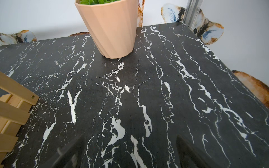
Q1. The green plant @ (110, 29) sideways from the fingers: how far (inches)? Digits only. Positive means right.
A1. -1.7

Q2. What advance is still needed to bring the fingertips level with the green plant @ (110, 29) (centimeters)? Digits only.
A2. 16.2

